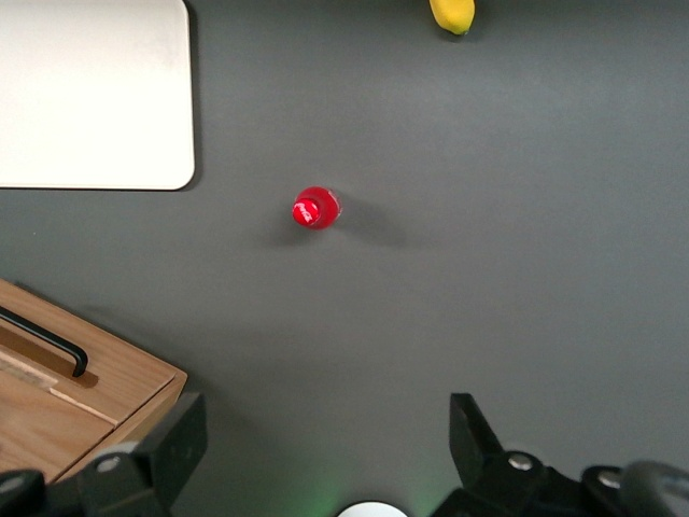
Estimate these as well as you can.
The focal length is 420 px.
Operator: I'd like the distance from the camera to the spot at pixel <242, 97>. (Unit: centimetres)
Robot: 58.5 centimetres
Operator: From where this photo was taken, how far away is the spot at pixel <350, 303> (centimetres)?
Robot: 62.8 centimetres
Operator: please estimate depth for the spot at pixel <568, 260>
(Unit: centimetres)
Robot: 60.4 centimetres
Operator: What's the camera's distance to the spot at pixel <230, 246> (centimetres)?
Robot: 62.1 centimetres
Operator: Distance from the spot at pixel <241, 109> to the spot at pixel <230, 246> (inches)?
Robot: 7.8 inches
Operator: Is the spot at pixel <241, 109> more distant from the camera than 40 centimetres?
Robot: yes
